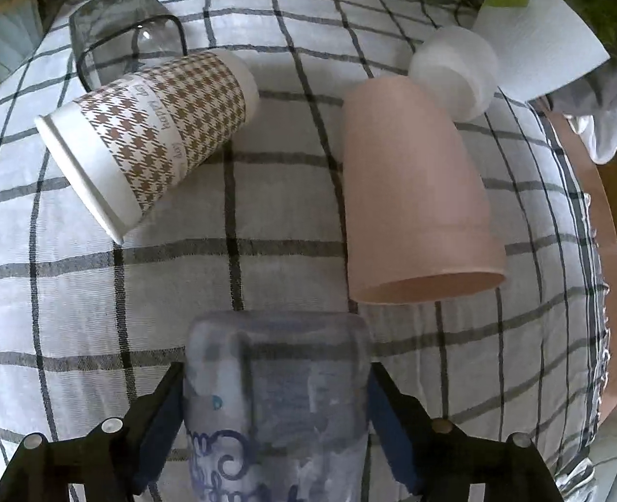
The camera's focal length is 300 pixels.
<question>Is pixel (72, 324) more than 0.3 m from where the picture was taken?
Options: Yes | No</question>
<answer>No</answer>
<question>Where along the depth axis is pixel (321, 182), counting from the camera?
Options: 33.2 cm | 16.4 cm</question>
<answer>16.4 cm</answer>
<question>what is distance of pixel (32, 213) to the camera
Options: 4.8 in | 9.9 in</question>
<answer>4.8 in</answer>
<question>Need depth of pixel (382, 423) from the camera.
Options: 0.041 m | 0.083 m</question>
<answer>0.083 m</answer>
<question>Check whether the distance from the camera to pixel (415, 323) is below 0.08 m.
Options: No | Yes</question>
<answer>No</answer>
